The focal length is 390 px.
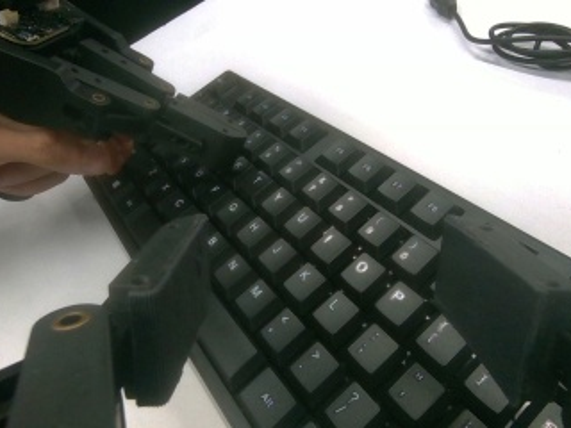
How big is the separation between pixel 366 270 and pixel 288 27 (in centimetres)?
27.0

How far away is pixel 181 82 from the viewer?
1.093 feet

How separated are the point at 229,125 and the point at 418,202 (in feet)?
0.335

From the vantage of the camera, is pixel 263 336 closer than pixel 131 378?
No

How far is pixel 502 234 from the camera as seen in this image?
0.083 metres

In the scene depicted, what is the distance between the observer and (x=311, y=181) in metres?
0.196

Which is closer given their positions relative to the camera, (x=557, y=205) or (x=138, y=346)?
(x=138, y=346)

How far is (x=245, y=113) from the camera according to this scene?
0.247 metres

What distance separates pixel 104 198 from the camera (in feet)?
0.783

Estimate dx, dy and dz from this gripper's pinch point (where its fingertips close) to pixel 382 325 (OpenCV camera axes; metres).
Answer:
(0.026, 0.034, 0.030)

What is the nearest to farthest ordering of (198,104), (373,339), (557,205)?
(373,339), (557,205), (198,104)

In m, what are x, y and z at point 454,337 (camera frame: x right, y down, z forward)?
(0.056, 0.042, 0.129)

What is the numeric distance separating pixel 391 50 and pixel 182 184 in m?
0.180

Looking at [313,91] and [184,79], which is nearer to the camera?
[313,91]

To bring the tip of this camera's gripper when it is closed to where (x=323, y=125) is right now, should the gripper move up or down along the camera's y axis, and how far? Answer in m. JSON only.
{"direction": "up", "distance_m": 0.056}

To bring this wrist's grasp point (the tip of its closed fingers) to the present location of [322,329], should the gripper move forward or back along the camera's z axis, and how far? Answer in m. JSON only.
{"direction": "forward", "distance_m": 0.033}

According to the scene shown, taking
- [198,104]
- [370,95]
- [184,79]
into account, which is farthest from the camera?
[184,79]

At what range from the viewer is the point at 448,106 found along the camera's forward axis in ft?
0.754

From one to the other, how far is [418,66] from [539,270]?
22.4cm

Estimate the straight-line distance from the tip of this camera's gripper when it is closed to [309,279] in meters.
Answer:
0.050

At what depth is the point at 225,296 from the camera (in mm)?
169

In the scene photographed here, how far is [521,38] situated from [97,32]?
0.243 meters

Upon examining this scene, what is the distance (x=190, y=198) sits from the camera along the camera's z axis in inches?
8.64

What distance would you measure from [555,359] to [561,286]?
0.044ft

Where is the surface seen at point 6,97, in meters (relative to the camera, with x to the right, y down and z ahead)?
(-0.118, -0.049, 0.163)

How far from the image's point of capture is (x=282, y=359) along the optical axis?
14.3 cm

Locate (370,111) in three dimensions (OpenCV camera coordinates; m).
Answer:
(0.054, -0.065, 0.246)
